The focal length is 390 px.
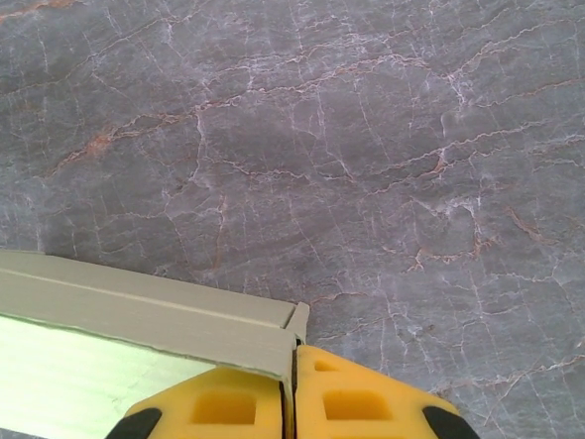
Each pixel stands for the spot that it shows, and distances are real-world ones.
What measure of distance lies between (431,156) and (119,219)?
178mm

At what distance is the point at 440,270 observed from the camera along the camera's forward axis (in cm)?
20.3

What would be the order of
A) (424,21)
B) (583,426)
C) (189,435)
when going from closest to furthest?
(189,435)
(583,426)
(424,21)

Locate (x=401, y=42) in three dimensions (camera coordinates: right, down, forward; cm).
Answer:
(6.3, -10.3, 22.3)

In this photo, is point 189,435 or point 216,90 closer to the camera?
point 189,435

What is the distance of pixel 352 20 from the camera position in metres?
0.227

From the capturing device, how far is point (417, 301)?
0.661 feet

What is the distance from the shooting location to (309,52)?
0.226 metres

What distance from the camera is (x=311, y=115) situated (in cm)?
22.0

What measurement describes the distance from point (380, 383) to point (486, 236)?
0.160 metres

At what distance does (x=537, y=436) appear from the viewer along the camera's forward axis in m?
0.188

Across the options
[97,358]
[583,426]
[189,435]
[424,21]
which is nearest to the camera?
[189,435]

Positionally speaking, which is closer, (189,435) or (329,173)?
(189,435)

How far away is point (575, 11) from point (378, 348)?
0.720 feet

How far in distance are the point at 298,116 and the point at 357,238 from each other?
0.251 feet

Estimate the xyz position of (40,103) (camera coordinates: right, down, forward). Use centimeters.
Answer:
(-15.3, -7.1, 23.2)

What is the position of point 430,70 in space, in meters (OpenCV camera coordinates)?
(0.079, -0.085, 0.220)

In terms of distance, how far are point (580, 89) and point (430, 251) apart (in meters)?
0.123

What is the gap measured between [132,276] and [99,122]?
9.7cm

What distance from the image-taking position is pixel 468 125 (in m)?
0.214

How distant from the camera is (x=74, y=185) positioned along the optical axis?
0.223 metres

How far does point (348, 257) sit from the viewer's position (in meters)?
0.207

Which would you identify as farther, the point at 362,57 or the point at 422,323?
the point at 362,57
